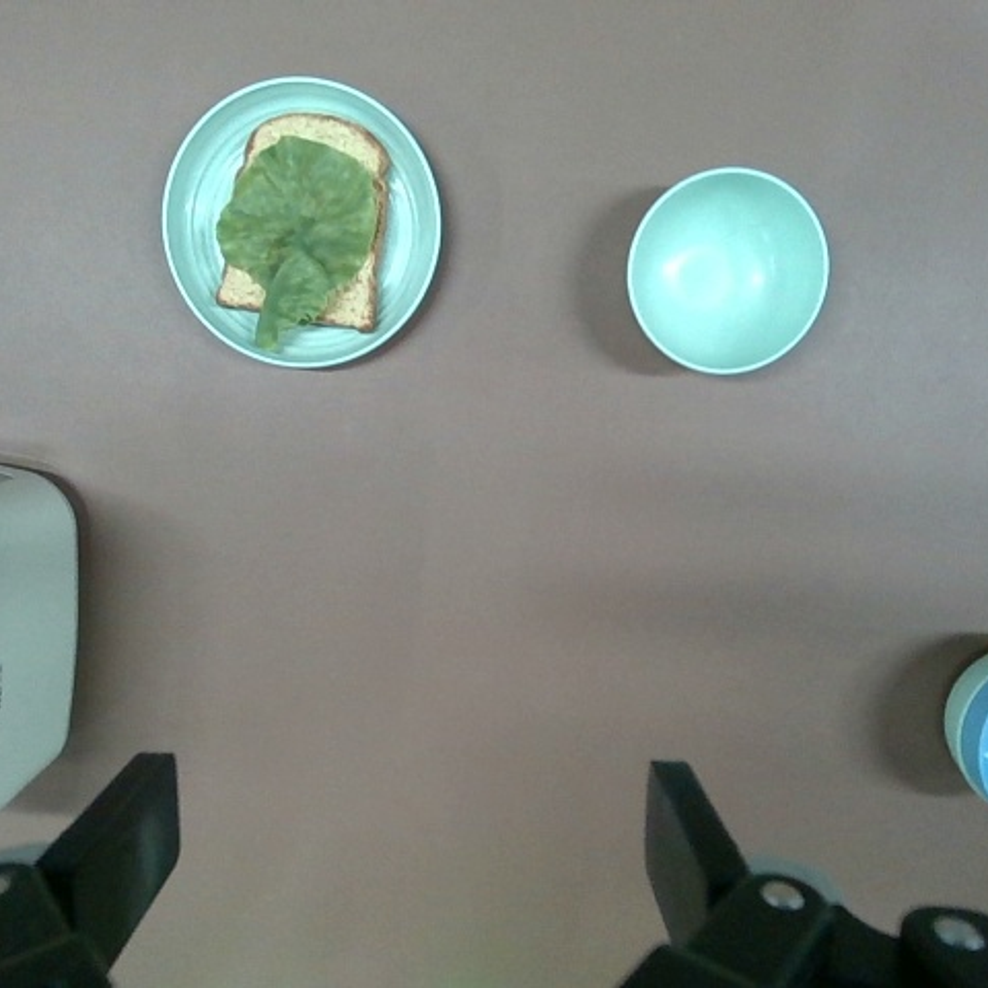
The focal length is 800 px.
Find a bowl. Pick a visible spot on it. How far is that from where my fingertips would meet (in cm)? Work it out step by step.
Where the fingertips would meet: at (413, 804), depth ≈ 16.4 cm
Bowl: at (729, 248), depth ≈ 57.2 cm
Forward = object depth - fingertip depth = 57.2 - 16.4 = 40.8 cm
Right of the fingertips ≈ 20.2 cm
Down from the fingertips ≈ -24.6 cm
Total distance = √(forward² + right² + down²) = √(40.8² + 20.2² + (-24.6)²) = 51.7 cm
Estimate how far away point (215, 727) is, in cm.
65.4
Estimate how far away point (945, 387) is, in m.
0.596
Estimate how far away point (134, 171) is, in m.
0.586
